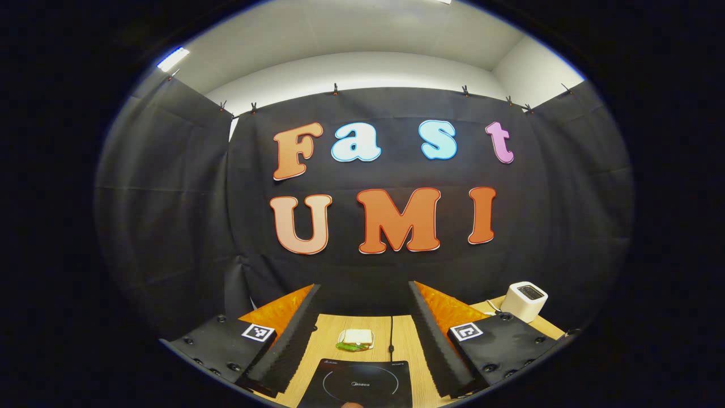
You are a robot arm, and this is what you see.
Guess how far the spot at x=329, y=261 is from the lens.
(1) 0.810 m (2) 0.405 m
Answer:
1
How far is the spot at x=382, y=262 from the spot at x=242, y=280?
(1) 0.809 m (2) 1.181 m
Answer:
1
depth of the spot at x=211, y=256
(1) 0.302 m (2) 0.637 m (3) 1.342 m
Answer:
2
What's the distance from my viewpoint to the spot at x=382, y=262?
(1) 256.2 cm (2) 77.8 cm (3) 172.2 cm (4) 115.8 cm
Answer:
2
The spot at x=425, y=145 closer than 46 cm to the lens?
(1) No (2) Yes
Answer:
1
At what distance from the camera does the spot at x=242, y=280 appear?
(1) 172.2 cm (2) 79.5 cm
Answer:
2
